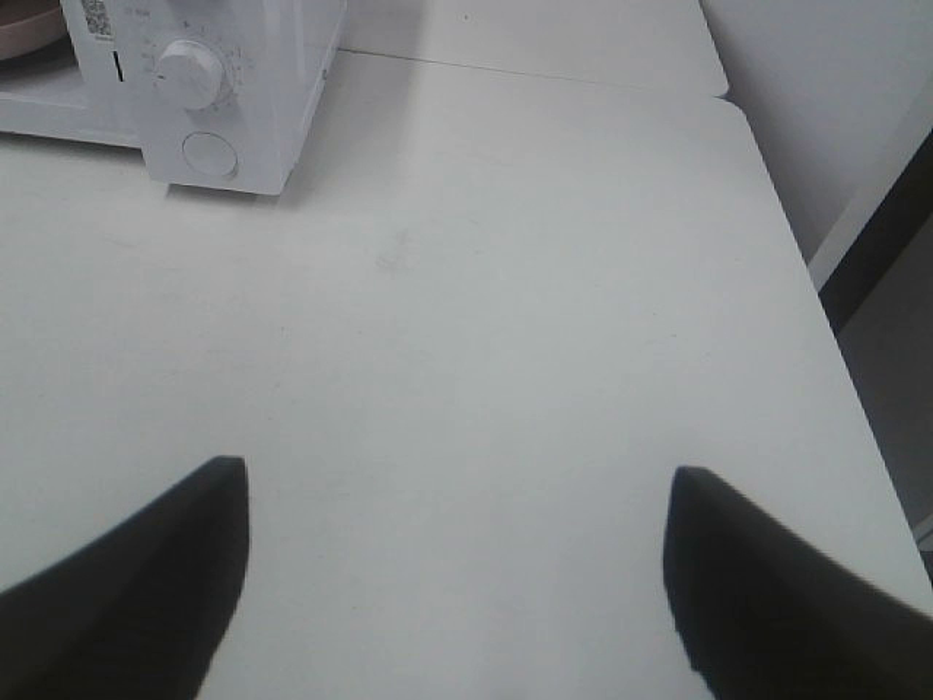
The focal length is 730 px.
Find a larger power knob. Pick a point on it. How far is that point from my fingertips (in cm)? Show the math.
Where the fingertips would meet: at (467, 513), depth ≈ 12.0 cm
Larger power knob: at (190, 69), depth ≈ 42.8 cm
Forward = object depth - fingertip depth = 42.8 - 12.0 = 30.8 cm
Right of the fingertips ≈ -16.1 cm
Down from the fingertips ≈ -18.0 cm
Straight-line distance = sqrt(forward^2 + right^2 + down^2) = sqrt(30.8^2 + (-16.1)^2 + (-18.0)^2) = 39.1 cm
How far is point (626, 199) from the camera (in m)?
0.570
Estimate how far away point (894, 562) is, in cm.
38.5
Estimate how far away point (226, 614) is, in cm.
10.6
